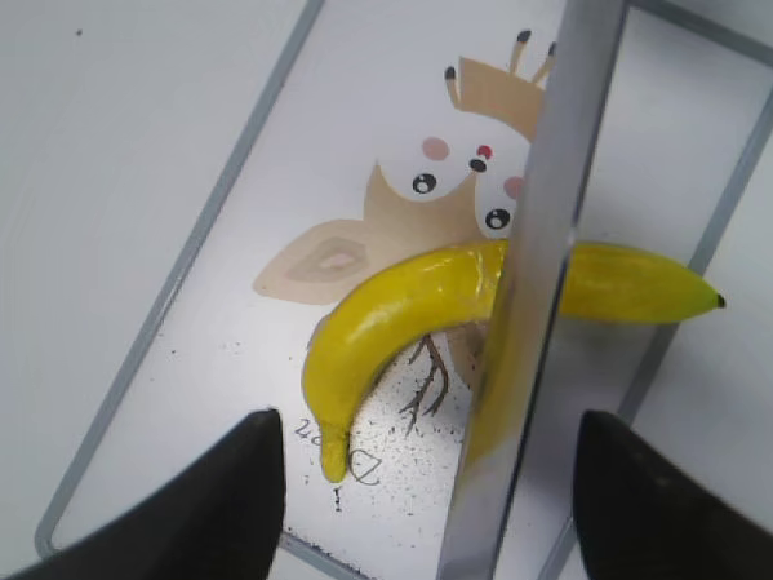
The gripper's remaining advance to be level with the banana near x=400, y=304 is 14.4 centimetres.
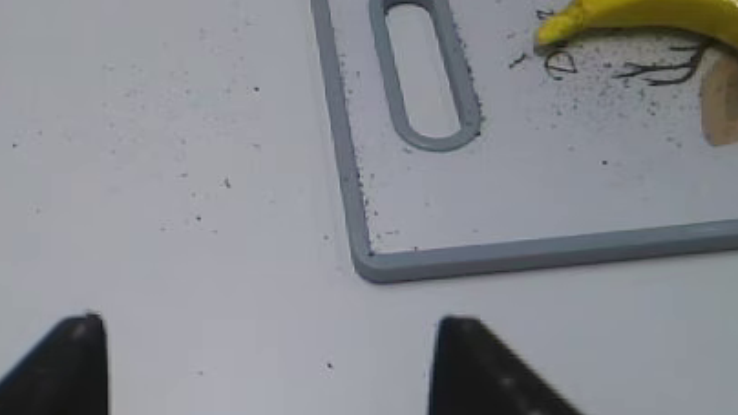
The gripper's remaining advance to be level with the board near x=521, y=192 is 24.9 centimetres.
